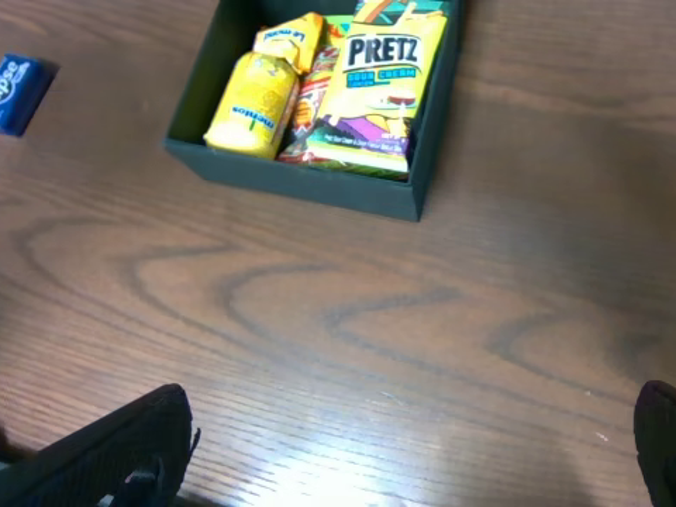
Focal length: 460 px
tool tip to the box located at (351,190) - 0.28 metres
